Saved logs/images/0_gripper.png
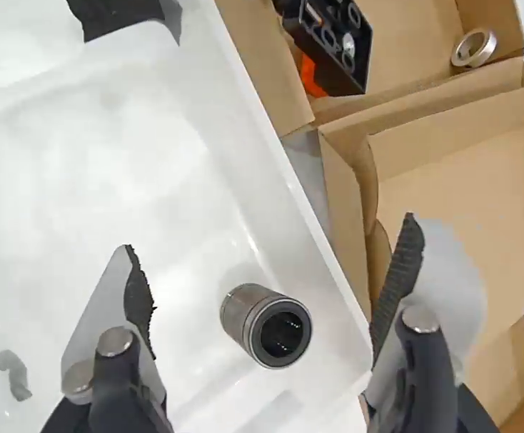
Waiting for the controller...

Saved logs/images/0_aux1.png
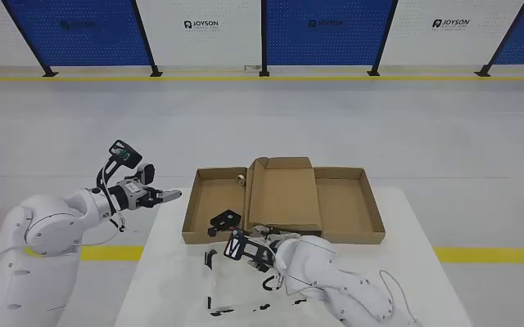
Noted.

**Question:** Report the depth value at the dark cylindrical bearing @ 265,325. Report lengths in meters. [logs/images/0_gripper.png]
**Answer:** 0.236 m

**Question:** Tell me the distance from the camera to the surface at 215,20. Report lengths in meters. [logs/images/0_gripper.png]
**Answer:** 0.294 m

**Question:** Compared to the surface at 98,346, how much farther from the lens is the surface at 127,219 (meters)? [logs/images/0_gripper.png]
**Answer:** 0.184 m

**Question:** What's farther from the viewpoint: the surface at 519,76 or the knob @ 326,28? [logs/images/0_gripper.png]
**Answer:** The surface at 519,76

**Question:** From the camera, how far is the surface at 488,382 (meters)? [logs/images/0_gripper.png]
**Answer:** 0.423 m

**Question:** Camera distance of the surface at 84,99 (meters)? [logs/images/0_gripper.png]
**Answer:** 0.258 m

